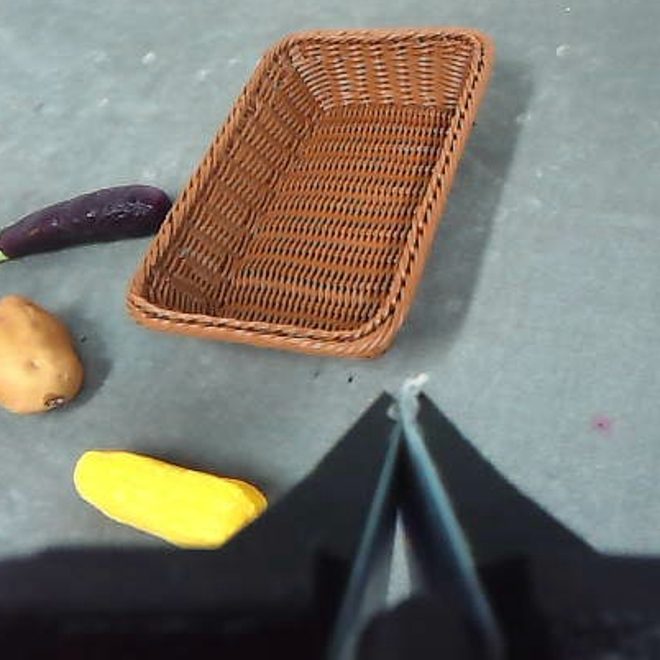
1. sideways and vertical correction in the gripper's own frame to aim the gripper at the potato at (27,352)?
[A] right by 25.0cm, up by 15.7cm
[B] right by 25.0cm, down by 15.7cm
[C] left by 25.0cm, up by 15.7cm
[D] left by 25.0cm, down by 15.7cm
[D]
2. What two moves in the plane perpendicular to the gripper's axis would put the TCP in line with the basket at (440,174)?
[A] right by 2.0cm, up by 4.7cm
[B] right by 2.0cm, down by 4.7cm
[B]
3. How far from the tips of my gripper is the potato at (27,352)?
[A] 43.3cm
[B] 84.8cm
[A]
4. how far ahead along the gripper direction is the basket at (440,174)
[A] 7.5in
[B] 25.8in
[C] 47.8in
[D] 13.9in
[D]
